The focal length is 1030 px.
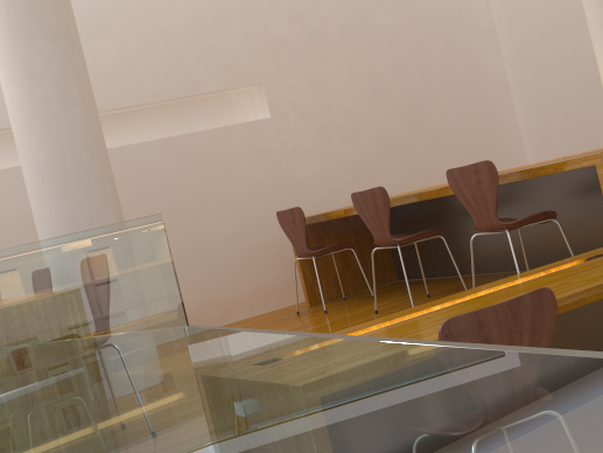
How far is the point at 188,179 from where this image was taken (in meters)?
7.35

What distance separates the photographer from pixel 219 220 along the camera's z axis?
7.43 meters

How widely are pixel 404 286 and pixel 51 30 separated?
2.98 metres

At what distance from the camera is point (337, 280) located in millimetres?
7205

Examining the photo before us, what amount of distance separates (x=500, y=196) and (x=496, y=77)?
2723 mm

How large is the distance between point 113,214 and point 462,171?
5.73ft

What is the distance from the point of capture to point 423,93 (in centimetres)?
826

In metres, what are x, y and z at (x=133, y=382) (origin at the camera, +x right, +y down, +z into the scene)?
(-0.53, 0.49, 3.31)

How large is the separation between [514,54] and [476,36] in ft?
1.16

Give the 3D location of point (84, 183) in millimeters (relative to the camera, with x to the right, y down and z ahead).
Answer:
(-1057, -209, 5107)

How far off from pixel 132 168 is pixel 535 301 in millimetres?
4837

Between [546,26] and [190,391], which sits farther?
[546,26]

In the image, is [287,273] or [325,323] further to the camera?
[287,273]

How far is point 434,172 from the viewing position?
27.0 ft

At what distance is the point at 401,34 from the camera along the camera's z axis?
8.22m

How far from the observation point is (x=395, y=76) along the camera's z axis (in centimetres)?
816

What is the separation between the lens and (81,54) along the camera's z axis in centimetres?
524

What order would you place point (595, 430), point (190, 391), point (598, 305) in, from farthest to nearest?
point (598, 305), point (190, 391), point (595, 430)

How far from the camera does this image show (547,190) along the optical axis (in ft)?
18.8

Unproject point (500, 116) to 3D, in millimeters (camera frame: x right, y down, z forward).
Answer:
(1671, -923, 8571)

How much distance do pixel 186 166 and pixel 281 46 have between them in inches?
47.7

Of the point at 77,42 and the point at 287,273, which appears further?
the point at 287,273

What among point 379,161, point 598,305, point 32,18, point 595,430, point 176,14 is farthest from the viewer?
point 379,161
